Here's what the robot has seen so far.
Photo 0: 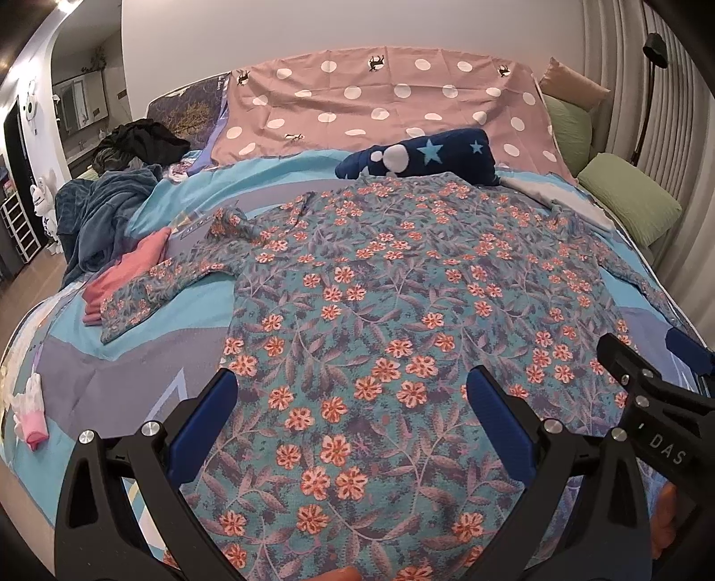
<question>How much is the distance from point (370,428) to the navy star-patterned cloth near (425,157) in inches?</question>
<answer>19.7</answer>
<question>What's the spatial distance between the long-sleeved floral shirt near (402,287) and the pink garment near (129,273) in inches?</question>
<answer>20.9</answer>
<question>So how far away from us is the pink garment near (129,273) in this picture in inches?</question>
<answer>16.7</answer>
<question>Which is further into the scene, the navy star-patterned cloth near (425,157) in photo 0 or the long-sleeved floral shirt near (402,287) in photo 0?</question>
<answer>navy star-patterned cloth</answer>
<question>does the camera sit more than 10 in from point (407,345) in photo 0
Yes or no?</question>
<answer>no</answer>
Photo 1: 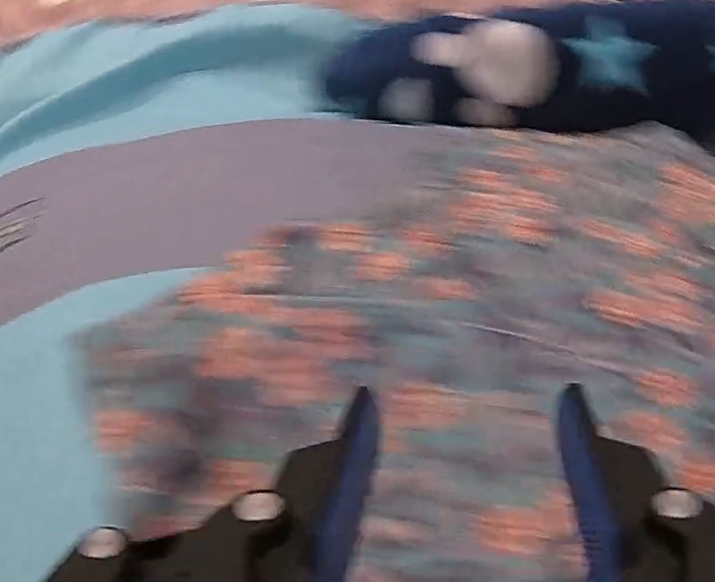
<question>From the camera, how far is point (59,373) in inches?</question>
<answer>8.4</answer>
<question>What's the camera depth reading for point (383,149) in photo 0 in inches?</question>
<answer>21.2</answer>
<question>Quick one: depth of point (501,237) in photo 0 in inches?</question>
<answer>12.5</answer>
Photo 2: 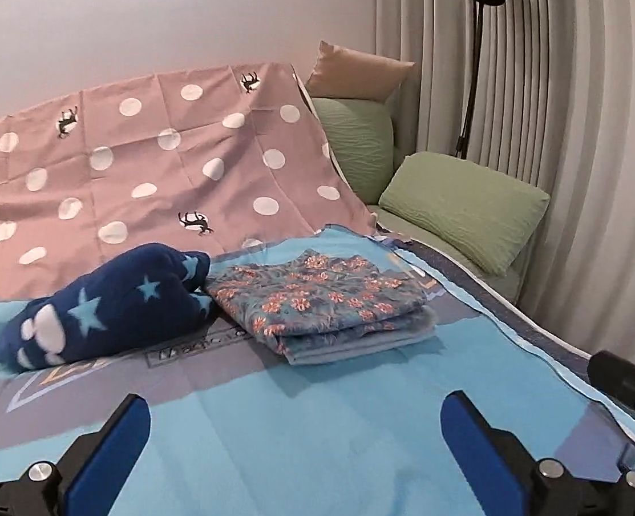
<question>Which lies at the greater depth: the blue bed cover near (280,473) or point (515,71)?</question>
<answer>point (515,71)</answer>
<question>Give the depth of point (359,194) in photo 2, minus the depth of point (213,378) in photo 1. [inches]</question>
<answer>40.9</answer>
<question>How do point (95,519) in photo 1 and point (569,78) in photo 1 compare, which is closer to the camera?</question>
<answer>point (95,519) in photo 1</answer>
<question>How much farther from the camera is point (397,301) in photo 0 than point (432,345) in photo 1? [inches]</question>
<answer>1.3</answer>
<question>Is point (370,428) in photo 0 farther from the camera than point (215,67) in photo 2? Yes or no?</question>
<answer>no</answer>
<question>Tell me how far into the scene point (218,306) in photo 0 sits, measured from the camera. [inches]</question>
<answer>10.1</answer>
